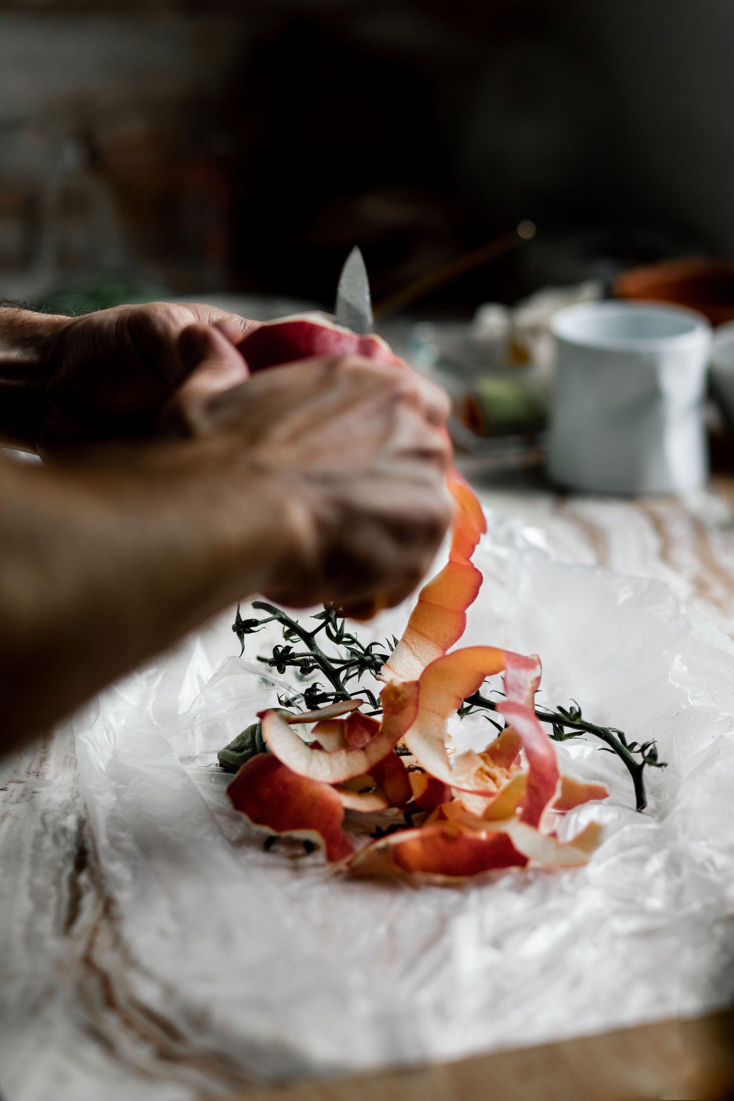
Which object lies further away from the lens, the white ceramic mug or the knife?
The white ceramic mug
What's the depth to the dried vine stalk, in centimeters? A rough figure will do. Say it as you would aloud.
Fifty-four centimetres
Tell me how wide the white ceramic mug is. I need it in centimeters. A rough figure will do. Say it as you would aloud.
Eight centimetres
